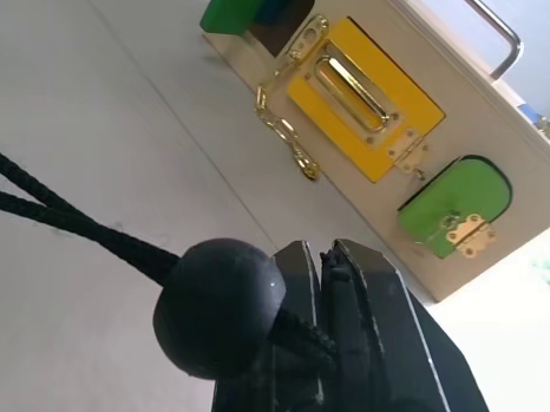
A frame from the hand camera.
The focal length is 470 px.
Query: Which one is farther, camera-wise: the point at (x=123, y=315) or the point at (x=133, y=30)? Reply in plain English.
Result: That would be the point at (x=133, y=30).
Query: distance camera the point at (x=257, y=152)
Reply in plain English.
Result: That's 316 millimetres.
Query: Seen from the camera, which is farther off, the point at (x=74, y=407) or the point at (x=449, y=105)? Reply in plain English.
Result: The point at (x=449, y=105) is further away.
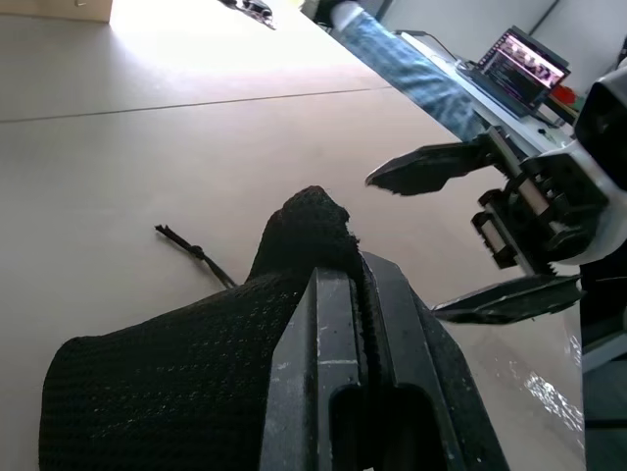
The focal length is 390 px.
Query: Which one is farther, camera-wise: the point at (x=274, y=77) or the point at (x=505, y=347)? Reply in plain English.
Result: That would be the point at (x=274, y=77).
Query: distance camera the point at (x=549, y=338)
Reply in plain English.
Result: That's 342 millimetres.
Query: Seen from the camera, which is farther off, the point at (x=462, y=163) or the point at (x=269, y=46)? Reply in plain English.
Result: The point at (x=269, y=46) is further away.
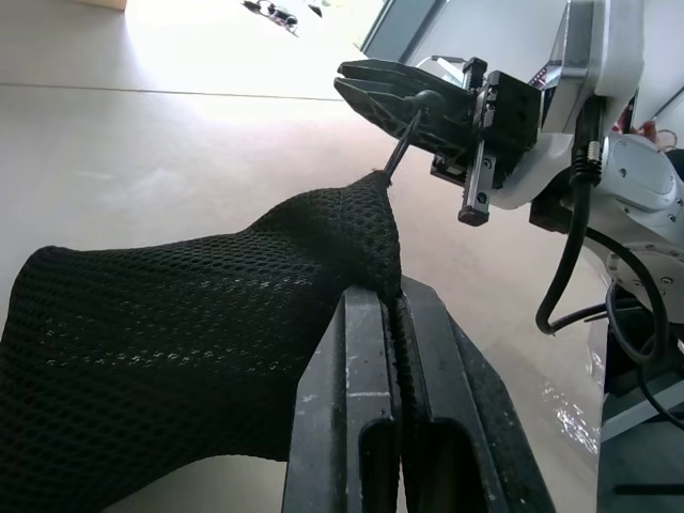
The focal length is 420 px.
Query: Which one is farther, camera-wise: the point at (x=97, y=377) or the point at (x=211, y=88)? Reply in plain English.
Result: That would be the point at (x=211, y=88).
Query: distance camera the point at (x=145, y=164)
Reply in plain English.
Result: That's 241 millimetres.
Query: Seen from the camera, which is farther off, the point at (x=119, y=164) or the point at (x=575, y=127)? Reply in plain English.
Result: The point at (x=119, y=164) is further away.
